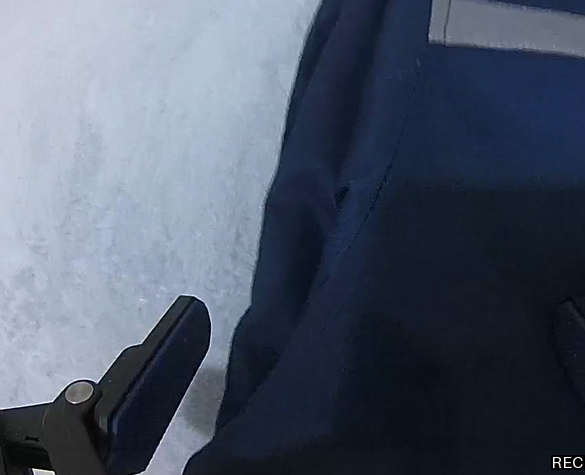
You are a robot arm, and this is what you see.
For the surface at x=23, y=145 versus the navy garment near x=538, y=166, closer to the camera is the navy garment near x=538, y=166.
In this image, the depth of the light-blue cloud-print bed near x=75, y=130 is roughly 8.1 inches.
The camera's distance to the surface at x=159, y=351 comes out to 3.8 inches.
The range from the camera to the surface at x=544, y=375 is 3.6 inches.
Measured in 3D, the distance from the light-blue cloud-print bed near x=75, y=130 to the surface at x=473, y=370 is 8.4 inches.
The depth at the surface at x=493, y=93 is 4.6 inches.
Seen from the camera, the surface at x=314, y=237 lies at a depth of 4.8 inches.
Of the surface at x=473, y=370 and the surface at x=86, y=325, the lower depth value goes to the surface at x=473, y=370.
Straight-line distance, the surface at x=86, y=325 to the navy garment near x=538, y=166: 7.0 inches.
